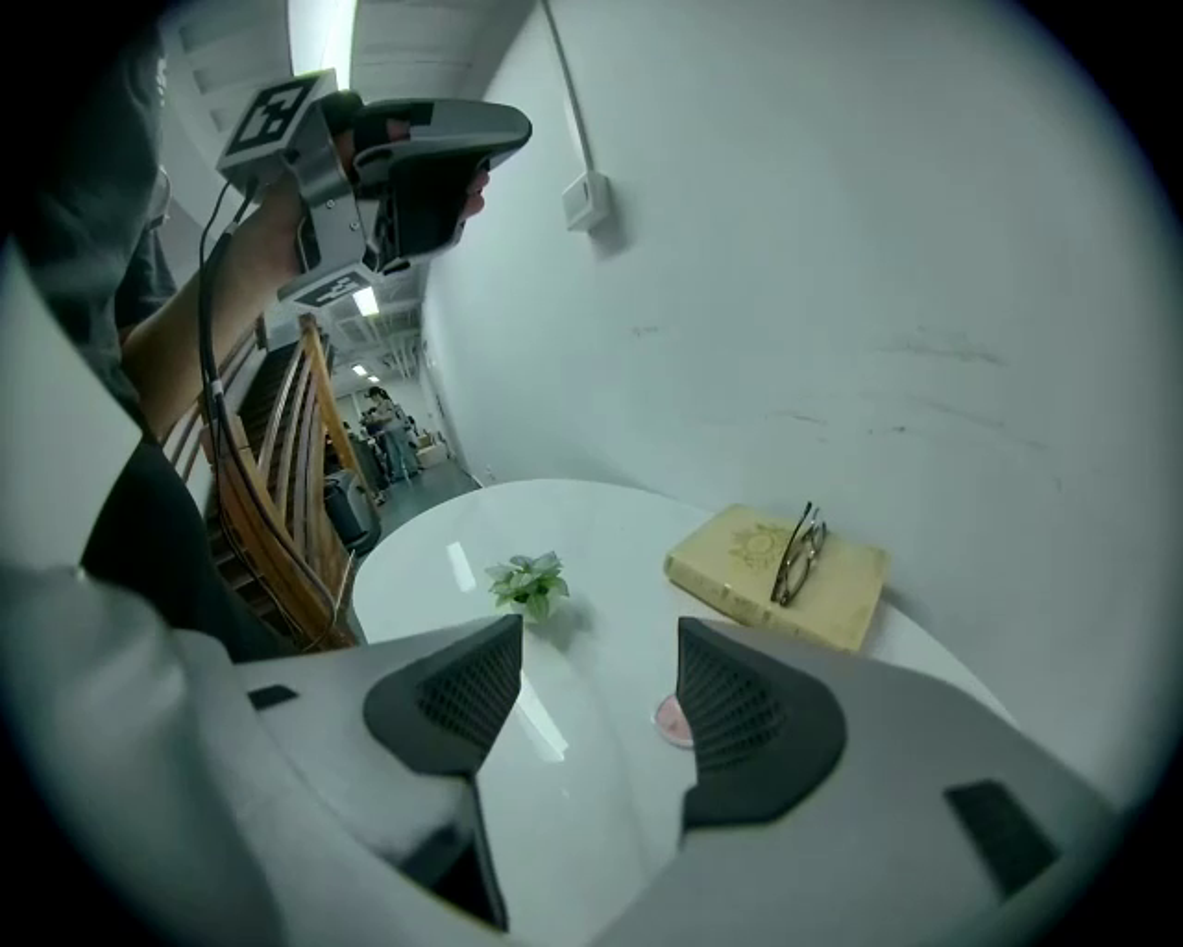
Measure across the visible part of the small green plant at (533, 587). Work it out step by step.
Actual size ≈ 7.5 cm
Edges: (495, 595), (564, 582)
Size in the image = √((564 - 495)² + (595 - 582)²) = 70 px
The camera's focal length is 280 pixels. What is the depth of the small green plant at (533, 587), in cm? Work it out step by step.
Depth = focal length · actual size / size in the image = 280 · 7.5 / 70 = 30.0 cm
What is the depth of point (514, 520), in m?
0.554
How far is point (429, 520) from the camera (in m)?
0.633
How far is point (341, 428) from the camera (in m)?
2.280
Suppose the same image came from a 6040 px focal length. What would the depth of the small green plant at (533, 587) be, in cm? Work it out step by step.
Depth = focal length · actual size / size in the image = 6040 · 7.5 / 70 = 647.1 cm
